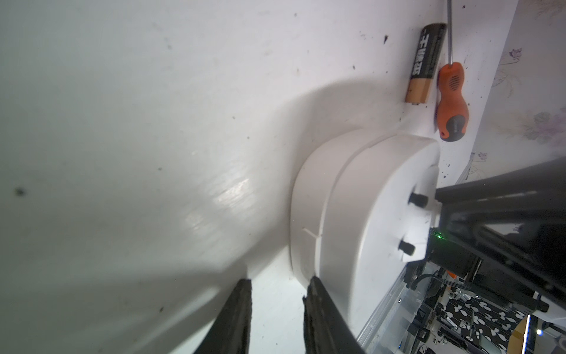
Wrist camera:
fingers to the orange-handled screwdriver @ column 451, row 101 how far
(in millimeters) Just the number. 230
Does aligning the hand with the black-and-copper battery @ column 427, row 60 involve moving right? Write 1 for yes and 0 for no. 1
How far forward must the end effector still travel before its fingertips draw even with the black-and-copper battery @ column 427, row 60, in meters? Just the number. 0.096
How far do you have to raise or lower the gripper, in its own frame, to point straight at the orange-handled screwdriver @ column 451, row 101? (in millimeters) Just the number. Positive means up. 61
